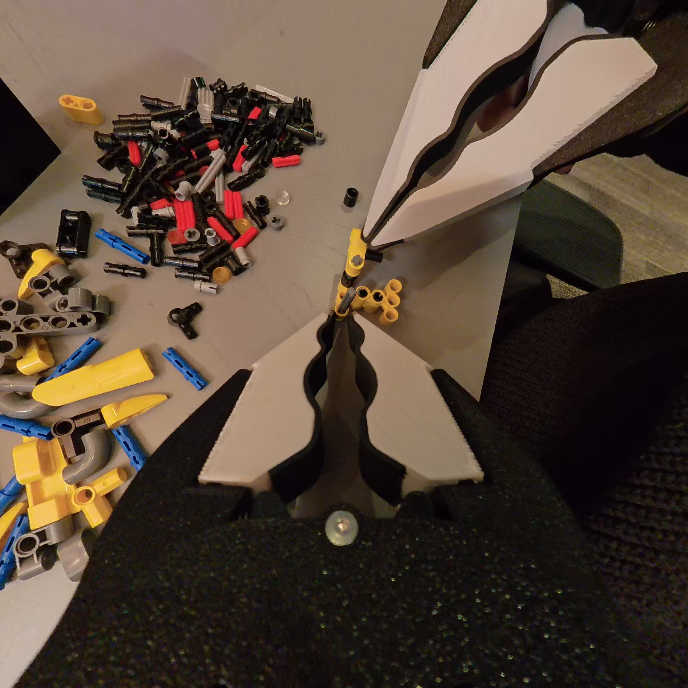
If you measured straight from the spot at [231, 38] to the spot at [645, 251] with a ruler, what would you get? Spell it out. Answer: One hundred eighty-three centimetres
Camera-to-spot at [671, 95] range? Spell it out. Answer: Nine centimetres
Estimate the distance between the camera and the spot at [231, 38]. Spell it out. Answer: Eighteen centimetres
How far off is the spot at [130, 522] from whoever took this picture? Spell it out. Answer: Six centimetres
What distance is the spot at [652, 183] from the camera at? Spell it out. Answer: One hundred forty-three centimetres
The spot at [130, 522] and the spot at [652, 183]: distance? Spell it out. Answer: Two hundred twenty-five centimetres
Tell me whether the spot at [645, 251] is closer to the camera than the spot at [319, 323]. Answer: No
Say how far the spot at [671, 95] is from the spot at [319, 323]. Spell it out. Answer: Thirteen centimetres
